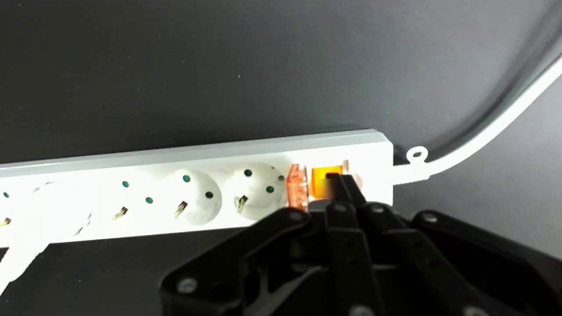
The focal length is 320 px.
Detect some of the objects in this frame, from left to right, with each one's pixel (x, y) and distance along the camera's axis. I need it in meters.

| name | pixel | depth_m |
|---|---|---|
| white power plug | [54, 213] | 0.202 |
| white power strip | [239, 184] | 0.200 |

